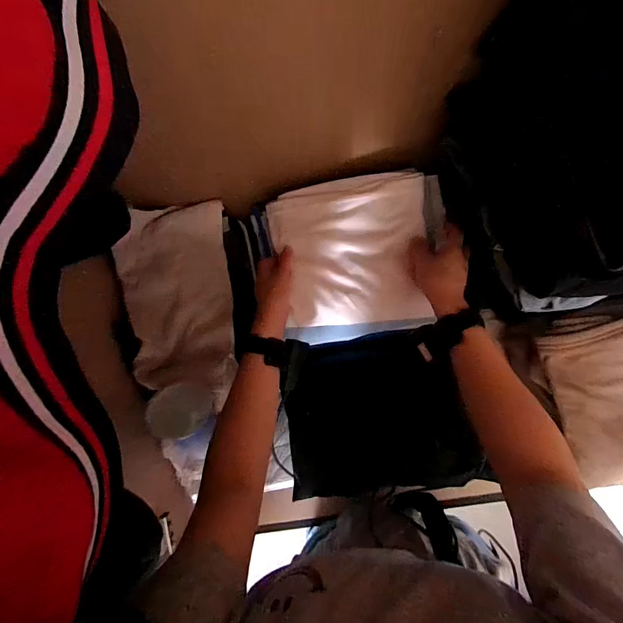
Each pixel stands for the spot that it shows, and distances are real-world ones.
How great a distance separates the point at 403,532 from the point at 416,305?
302 millimetres

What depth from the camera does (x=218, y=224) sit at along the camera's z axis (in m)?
0.591

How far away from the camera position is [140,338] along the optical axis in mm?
571

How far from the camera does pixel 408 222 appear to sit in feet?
1.667

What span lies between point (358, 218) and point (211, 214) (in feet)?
0.790

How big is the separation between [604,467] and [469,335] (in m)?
0.205

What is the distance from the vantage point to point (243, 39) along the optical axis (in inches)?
18.34

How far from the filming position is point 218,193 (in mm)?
573

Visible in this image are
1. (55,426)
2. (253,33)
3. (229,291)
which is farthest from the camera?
(229,291)

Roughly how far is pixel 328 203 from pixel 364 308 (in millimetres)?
161

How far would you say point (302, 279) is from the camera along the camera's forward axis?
0.532 m

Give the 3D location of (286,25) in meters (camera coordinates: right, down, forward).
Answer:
(-0.032, -0.365, 0.463)

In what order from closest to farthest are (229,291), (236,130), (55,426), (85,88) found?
(85,88)
(55,426)
(236,130)
(229,291)

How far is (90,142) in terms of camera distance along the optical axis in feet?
0.583

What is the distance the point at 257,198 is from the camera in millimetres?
591

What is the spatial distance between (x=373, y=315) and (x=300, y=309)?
10.8cm

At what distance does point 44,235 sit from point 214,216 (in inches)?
16.16

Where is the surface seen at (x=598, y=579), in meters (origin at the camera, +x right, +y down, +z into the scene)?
(0.194, 0.181, 0.246)

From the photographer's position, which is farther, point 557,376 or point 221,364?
point 221,364

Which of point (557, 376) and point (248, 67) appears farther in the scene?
point (248, 67)

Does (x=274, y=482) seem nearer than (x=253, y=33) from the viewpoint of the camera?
No

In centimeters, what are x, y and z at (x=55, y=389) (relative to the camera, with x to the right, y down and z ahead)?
(-14.3, 4.4, 20.3)

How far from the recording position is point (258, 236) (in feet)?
2.066
